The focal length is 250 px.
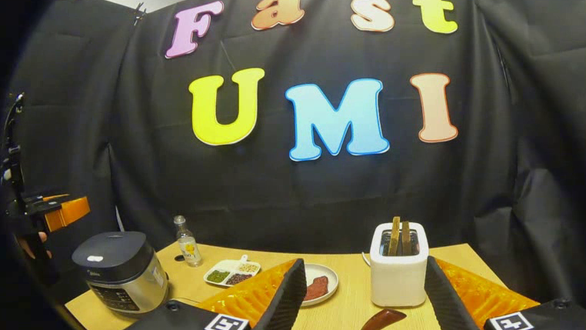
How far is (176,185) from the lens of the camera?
1.036 meters

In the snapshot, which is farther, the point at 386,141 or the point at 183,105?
the point at 183,105

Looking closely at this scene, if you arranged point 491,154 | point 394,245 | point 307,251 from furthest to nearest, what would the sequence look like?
point 307,251
point 491,154
point 394,245

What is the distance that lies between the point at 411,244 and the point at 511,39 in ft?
3.107

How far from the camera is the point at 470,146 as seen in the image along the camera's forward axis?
73.2 centimetres

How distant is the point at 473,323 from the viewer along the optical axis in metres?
0.054

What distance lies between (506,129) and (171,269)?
135.9 cm

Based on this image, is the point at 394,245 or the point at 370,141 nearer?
the point at 394,245

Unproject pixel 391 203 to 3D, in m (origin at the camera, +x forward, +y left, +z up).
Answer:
(0.853, -0.359, -0.165)

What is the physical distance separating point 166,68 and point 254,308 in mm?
1231

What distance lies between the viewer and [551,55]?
0.377m

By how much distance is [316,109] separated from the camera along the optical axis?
900mm

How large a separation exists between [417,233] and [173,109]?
106.8cm

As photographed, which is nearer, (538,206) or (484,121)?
(538,206)

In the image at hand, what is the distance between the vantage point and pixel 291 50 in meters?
0.910

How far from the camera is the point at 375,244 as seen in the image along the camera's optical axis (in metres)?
0.490

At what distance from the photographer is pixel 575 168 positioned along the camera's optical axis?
35.8cm

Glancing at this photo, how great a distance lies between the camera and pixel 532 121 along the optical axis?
54.7cm

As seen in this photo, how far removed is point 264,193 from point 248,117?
34.0cm

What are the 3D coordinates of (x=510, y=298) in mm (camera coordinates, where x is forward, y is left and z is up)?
(60, -85, -69)

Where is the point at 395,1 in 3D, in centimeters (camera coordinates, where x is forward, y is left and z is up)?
(79.4, -38.3, 82.5)

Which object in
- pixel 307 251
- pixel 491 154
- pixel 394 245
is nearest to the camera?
pixel 394 245

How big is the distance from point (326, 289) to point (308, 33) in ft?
3.352
